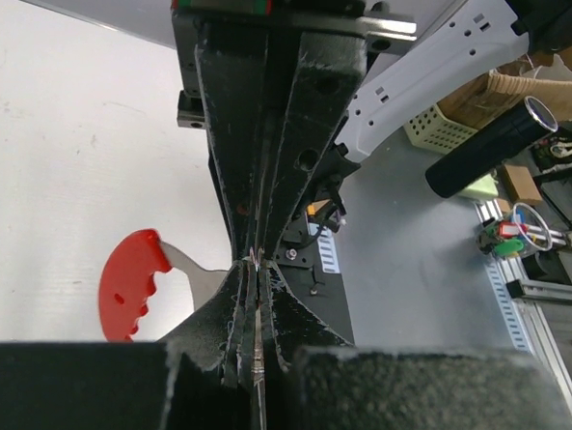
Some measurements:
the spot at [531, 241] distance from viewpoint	719 millimeters
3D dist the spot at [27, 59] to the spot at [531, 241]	791 millimeters
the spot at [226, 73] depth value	131 millimeters
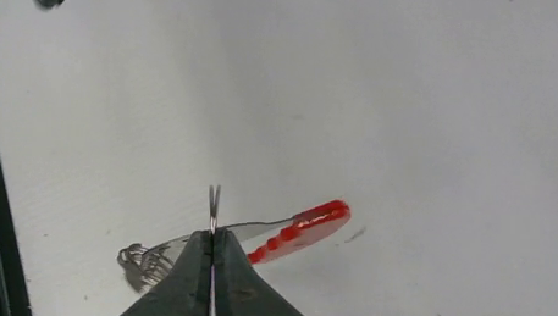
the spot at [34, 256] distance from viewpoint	367 millimeters
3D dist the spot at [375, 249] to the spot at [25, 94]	299 millimeters
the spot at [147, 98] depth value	404 millimeters
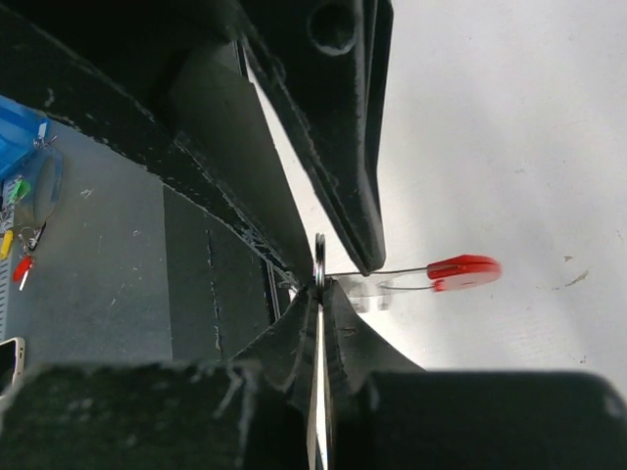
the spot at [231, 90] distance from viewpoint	122 millimeters
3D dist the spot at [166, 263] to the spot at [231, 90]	419 millimeters
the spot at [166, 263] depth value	505 millimeters
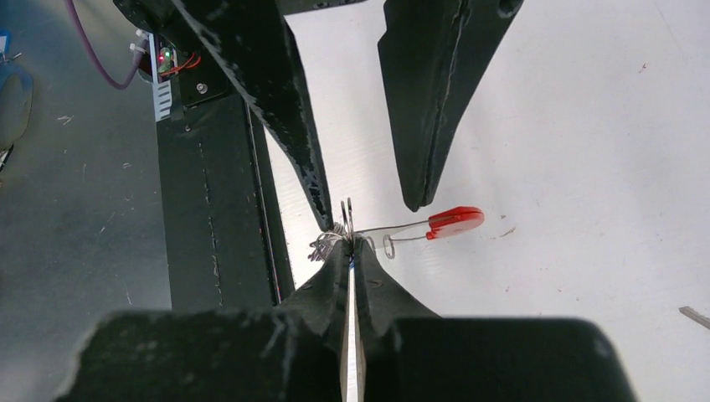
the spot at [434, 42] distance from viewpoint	91 millimeters
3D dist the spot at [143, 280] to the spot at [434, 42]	477 millimeters
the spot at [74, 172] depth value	506 millimeters
